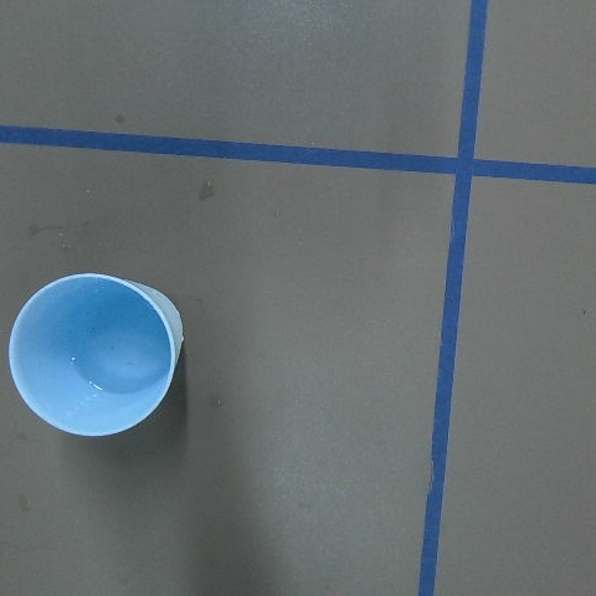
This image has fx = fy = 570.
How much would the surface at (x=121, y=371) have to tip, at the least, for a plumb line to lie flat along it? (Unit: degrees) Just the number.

85

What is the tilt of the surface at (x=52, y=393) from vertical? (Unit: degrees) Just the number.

2

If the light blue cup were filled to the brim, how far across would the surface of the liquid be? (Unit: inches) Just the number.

2.8

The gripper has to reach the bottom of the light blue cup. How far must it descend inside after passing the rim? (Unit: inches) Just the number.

2.9

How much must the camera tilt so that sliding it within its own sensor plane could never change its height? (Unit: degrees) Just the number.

5

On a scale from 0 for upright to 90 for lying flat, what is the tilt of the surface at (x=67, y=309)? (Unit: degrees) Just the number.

7

